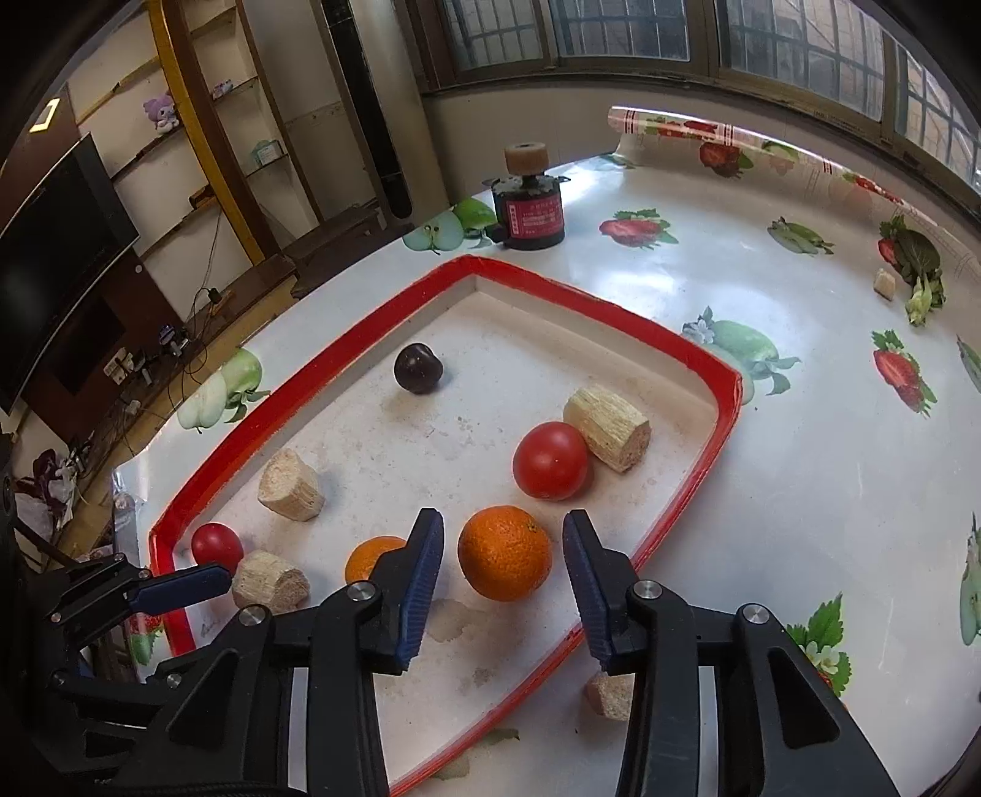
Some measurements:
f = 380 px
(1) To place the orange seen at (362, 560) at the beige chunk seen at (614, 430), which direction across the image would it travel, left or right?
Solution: right
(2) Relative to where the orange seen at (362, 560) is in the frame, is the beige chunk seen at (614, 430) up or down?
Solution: up
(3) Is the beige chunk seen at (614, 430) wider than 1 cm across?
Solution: Yes.
